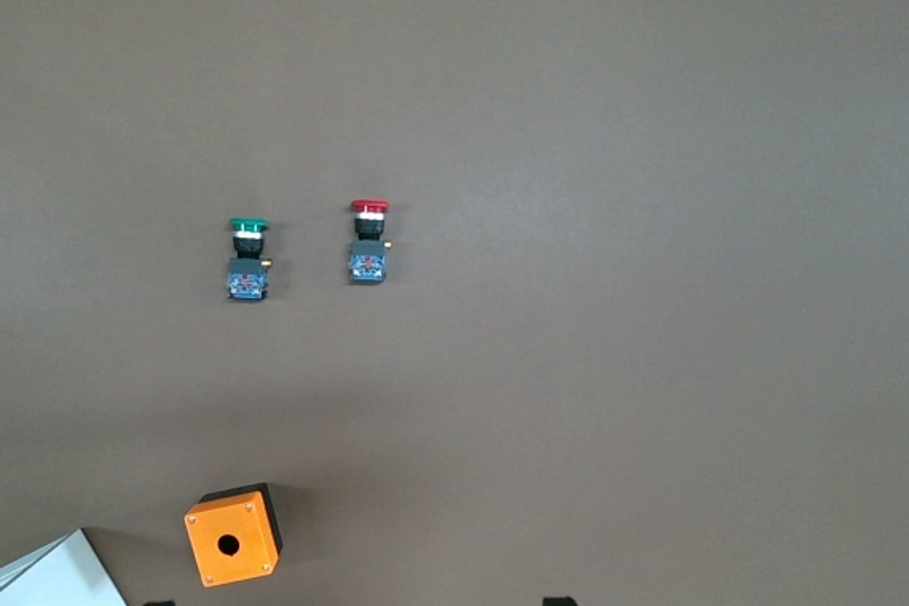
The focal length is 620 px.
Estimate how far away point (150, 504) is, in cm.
67.0
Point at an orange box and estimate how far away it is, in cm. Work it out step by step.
Position in the image: (233, 533)
Edge pixels: (224, 492), (243, 579)
Size in pixels = sqrt((243 - 224)^2 + (579 - 492)^2) = 89 px
Physical size: about 9.0 cm
Depth = focal length * physical size / size in pixels = 620 * 9.0 / 89 = 62.7 cm
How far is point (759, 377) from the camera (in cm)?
65.0
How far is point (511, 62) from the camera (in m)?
0.60
